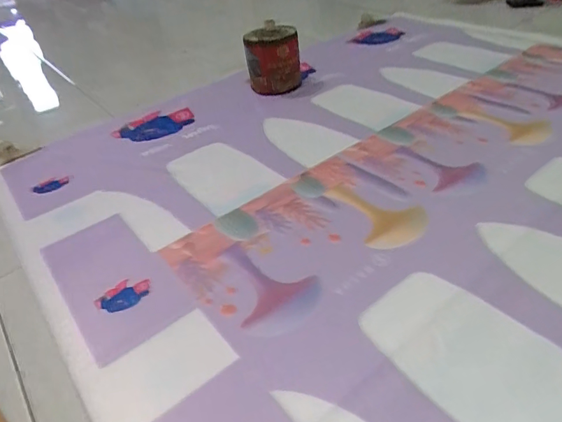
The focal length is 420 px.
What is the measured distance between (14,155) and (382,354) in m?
0.956

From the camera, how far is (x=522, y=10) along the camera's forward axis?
157.2 cm

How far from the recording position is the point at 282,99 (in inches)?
44.08

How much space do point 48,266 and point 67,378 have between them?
24.5cm

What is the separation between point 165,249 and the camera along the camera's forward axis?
2.380 feet

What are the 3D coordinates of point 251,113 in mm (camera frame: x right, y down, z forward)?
(-81, -266, 1144)

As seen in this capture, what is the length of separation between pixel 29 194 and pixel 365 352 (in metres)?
0.781

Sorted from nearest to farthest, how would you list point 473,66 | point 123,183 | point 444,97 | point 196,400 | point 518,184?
point 196,400
point 518,184
point 123,183
point 444,97
point 473,66

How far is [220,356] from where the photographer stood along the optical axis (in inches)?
21.85

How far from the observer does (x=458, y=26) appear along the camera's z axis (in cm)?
157.8

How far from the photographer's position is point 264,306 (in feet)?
1.990

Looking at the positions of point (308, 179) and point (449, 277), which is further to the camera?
point (308, 179)

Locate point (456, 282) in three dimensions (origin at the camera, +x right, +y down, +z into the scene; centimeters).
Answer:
(24.4, 9.9, 57.9)

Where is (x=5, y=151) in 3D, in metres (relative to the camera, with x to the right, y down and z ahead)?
(-0.665, -0.144, 1.008)

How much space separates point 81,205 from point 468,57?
1236 mm

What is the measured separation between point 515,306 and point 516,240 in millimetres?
129

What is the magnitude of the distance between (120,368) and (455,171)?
666 mm

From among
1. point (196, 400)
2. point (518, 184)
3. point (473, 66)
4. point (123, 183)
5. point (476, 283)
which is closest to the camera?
point (196, 400)

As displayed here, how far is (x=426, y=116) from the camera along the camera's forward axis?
0.977m

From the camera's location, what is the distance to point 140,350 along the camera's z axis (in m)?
0.572

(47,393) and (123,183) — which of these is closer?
(47,393)

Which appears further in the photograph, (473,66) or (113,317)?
(473,66)

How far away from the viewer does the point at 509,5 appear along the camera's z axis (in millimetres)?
1550
